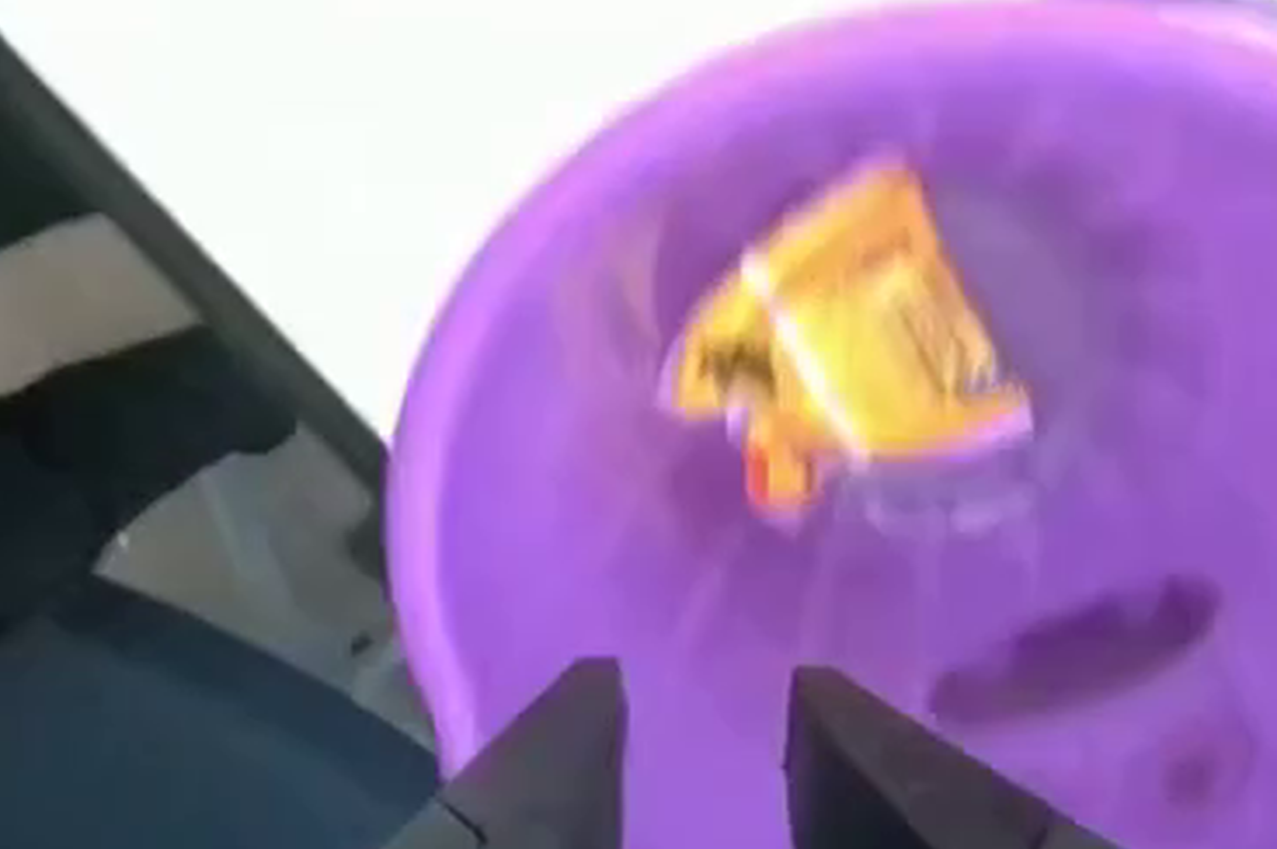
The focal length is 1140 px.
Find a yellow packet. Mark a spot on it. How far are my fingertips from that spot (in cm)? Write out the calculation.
Where the fingertips would meet: pixel (718, 708), depth ~ 10.9 cm
Yellow packet: pixel (836, 349), depth ~ 27.2 cm
Forward = object depth - fingertip depth = 27.2 - 10.9 = 16.3 cm
Right of the fingertips ~ 4.4 cm
Down from the fingertips ~ -5.8 cm
Straight-line distance = sqrt(forward**2 + right**2 + down**2) = sqrt(16.3**2 + 4.4**2 + (-5.8)**2) = 17.9 cm
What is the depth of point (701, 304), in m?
0.265
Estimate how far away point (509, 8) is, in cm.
26.6
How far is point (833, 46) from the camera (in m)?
0.129
